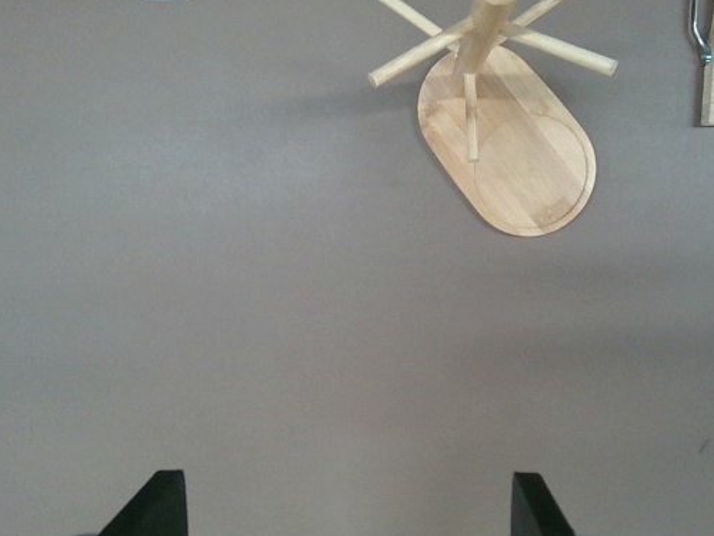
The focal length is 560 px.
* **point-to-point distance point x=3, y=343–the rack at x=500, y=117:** 639 millimeters
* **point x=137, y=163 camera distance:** 641 millimeters
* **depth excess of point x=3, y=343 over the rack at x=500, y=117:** 101 millimeters
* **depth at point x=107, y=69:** 633 millimeters
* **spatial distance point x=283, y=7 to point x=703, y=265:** 534 millimeters
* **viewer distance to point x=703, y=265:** 588 millimeters
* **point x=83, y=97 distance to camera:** 639 millimeters
